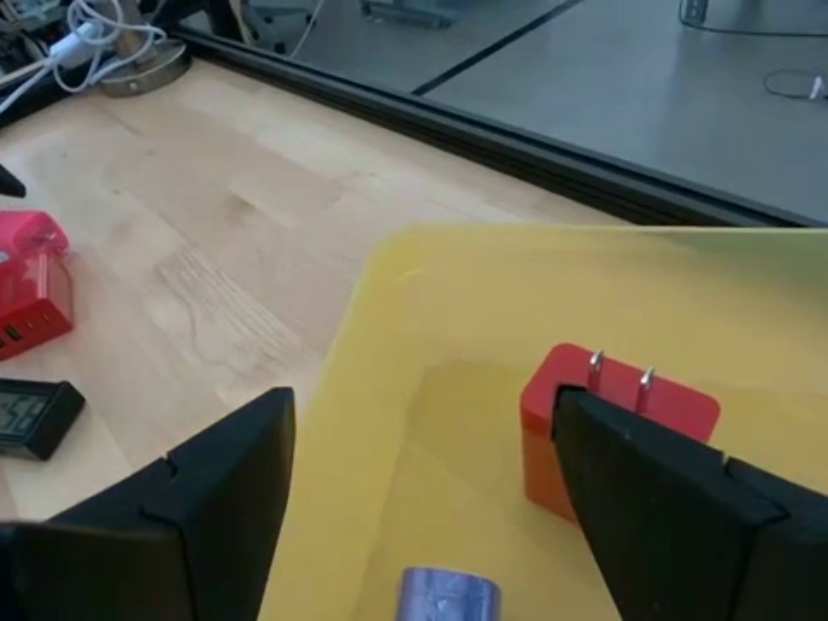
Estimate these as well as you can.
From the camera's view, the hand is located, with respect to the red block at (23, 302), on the right.
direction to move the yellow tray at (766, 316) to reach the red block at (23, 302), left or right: left
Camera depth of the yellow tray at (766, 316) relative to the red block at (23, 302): closer.
